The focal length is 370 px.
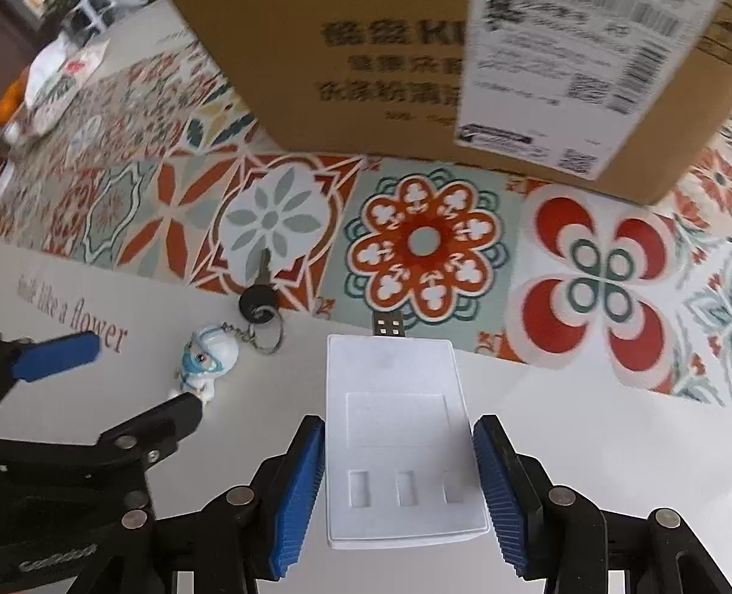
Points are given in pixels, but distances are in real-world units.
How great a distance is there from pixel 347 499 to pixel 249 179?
201 mm

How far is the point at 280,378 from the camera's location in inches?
7.08

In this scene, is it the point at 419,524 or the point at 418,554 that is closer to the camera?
the point at 419,524

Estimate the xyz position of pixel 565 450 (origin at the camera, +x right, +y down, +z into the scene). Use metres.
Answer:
(0.087, 0.067, 0.137)

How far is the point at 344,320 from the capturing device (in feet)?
0.593

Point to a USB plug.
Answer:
(390, 326)

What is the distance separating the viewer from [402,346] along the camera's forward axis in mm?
132

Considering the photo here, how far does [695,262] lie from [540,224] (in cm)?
9.5

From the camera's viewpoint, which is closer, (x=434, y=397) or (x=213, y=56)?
(x=434, y=397)

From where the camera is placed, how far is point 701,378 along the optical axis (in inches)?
4.97

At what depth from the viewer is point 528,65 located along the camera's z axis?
11.0cm

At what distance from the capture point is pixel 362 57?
0.434 feet

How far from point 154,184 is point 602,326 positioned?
1.048 ft

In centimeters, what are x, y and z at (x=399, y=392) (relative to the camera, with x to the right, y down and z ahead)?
(1.1, 3.1, 11.9)

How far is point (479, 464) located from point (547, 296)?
0.307ft

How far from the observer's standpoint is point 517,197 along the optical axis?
0.179 m

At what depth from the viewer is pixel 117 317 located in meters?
0.225

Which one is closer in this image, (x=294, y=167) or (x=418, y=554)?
(x=418, y=554)

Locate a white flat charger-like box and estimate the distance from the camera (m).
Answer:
[402,435], 0.109 m
